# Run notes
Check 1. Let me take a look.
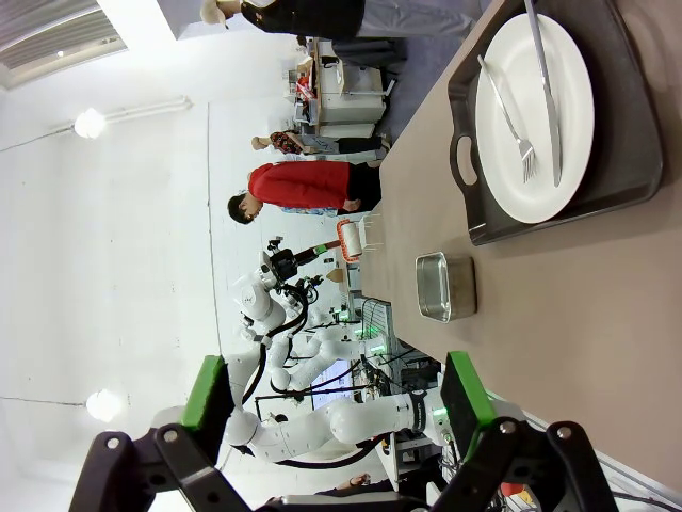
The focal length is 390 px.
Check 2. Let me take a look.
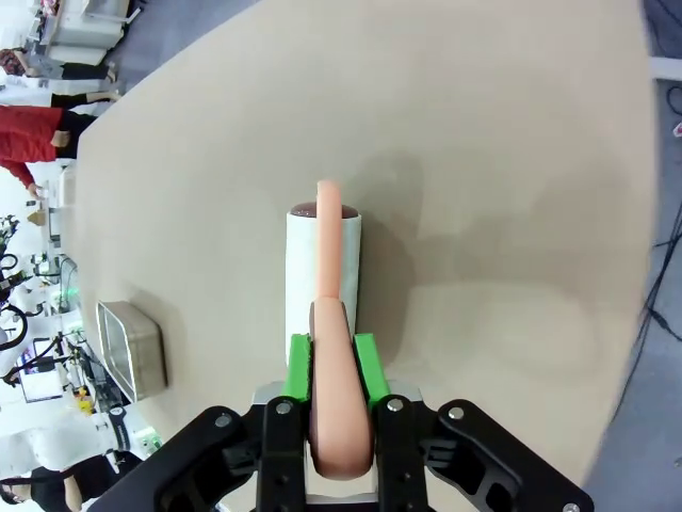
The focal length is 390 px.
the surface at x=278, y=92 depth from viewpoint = 1 ft
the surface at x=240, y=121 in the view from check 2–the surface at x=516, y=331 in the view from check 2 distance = 1 ft
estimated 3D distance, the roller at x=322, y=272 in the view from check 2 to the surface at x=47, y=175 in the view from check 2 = 17 ft
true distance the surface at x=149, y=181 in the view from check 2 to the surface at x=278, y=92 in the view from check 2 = 1 ft
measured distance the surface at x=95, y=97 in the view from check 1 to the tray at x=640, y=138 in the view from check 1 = 20 ft
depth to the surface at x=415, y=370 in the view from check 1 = 7 ft
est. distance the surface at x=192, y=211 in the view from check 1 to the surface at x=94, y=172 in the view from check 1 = 6 ft
